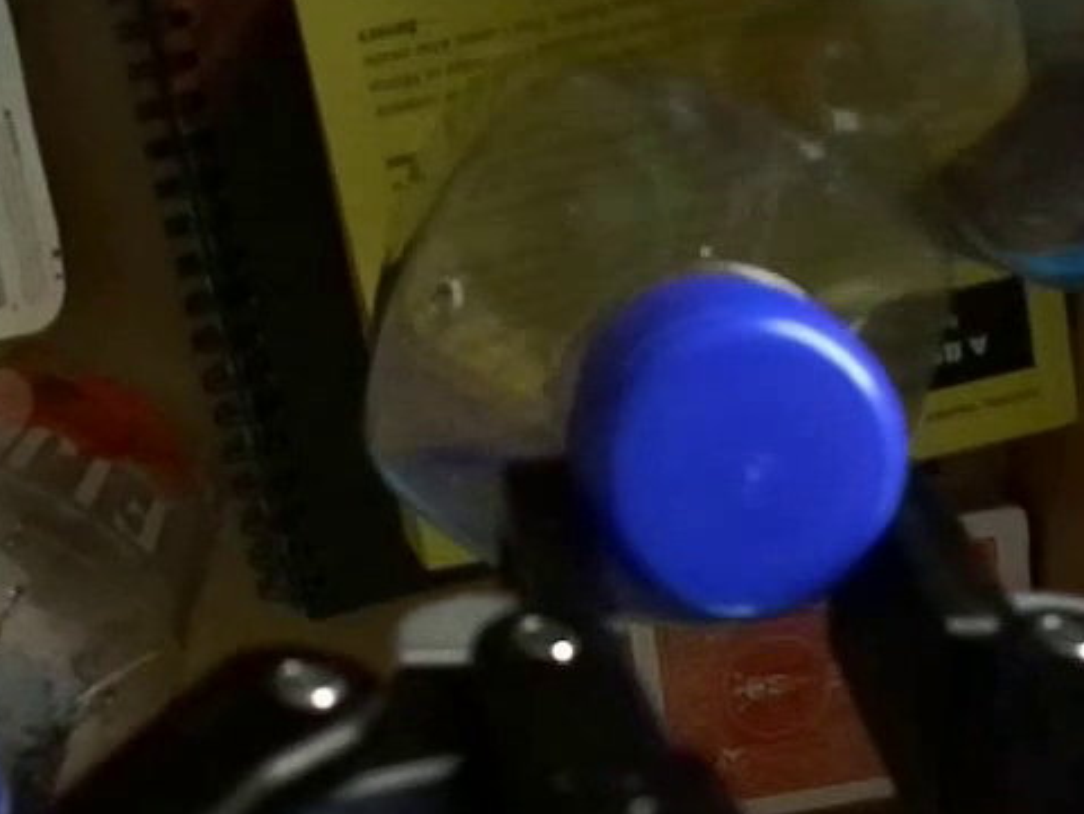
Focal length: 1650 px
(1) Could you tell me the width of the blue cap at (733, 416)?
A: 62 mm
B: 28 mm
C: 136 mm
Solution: B: 28 mm
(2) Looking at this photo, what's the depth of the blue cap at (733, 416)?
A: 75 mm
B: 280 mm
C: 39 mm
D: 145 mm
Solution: D: 145 mm
